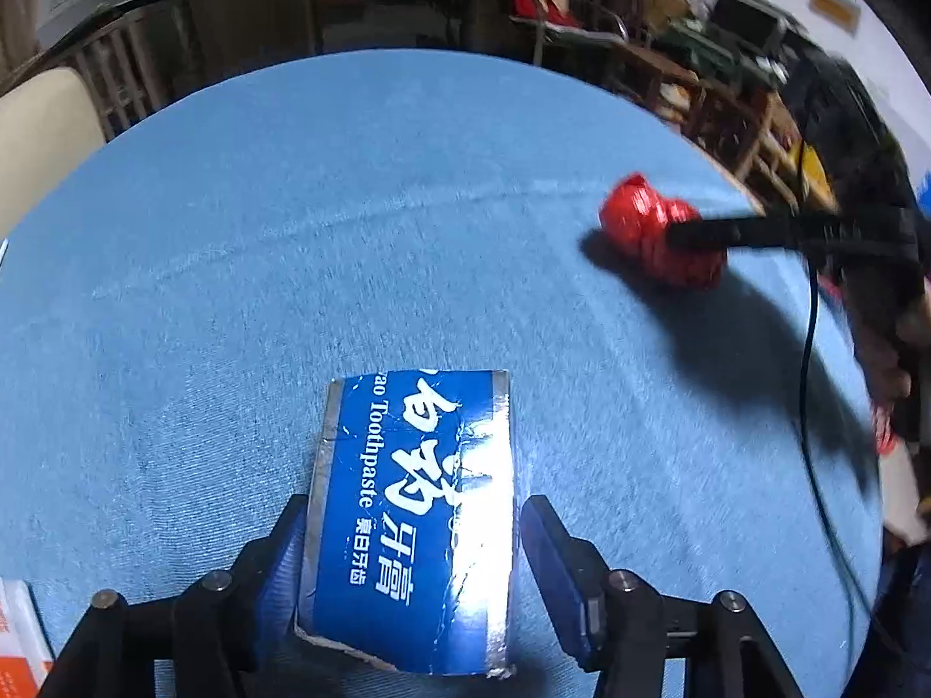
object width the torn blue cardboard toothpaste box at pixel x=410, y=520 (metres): 0.05
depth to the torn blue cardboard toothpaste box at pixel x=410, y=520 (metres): 0.10
